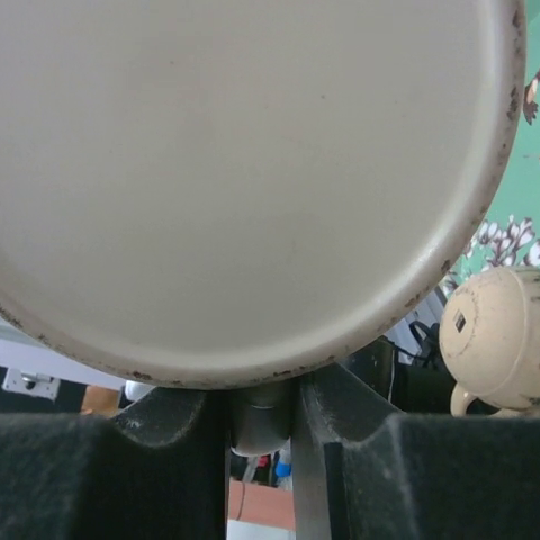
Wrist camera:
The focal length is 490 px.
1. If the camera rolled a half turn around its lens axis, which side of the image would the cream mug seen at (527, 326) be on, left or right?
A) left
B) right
A)
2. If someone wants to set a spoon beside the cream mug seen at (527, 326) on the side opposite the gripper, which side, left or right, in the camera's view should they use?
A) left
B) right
B)
